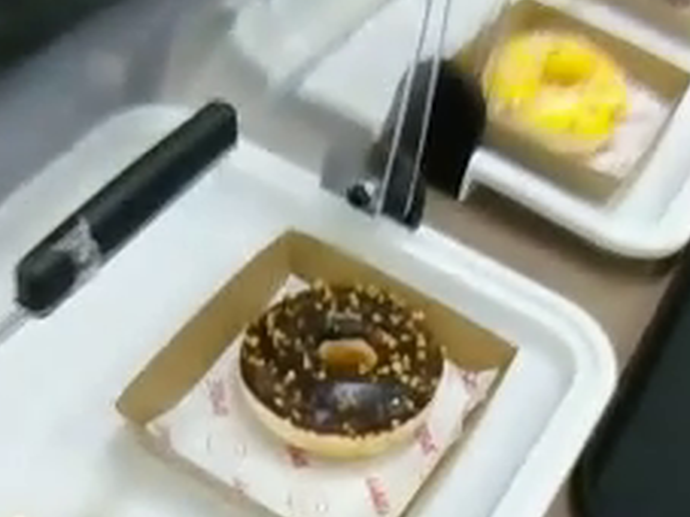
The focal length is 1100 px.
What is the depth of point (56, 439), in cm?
48.6
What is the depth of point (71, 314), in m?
0.529
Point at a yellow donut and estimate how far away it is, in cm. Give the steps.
Pixel: (554, 83)
Opposite edges: (497, 52), (623, 121)
Size in pixels = sqrt((623 - 497)^2 + (121 - 52)^2) = 144 px
True size: about 8.9 cm
Depth = focal length * true size / size in pixels = 1100 * 8.9 / 144 = 68.0 cm
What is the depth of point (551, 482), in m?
0.478
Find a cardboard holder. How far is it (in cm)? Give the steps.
Pixel: (299, 256)
Opposite edges: (194, 315), (449, 470)
Size in pixels = sqrt((449 - 194)^2 + (470 - 315)^2) = 298 px
True size: about 13.5 cm
Depth = focal length * true size / size in pixels = 1100 * 13.5 / 298 = 49.8 cm
